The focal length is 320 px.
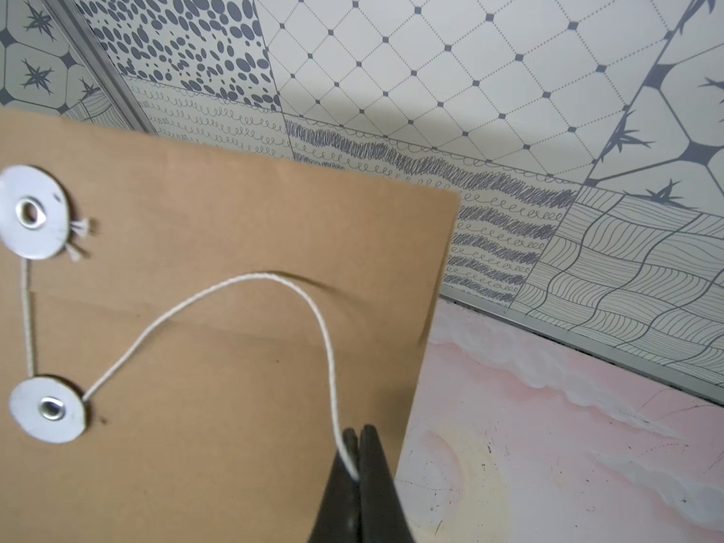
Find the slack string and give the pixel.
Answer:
(271, 277)

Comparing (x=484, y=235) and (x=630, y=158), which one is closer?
(x=630, y=158)

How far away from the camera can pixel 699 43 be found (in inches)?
9.82

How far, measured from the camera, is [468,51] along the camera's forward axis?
0.317 metres

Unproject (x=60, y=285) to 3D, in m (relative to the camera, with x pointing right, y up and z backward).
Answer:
(-0.100, -0.004, -0.104)

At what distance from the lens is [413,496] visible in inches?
17.45

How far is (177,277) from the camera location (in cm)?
10.0

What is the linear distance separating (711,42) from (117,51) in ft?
2.578

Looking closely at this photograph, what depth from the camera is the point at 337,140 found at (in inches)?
18.77

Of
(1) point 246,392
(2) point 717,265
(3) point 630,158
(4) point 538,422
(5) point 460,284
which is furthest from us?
(5) point 460,284

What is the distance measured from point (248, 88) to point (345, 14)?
8.15 inches

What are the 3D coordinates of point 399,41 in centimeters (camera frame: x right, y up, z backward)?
(3.9, 22.7, -33.7)

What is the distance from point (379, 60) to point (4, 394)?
0.393 m

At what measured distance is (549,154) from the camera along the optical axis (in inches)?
14.09

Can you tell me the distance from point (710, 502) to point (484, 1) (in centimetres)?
60.7

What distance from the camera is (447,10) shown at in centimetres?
29.9

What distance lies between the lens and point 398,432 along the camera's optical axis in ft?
0.352

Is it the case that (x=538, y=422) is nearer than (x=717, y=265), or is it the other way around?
(x=717, y=265)
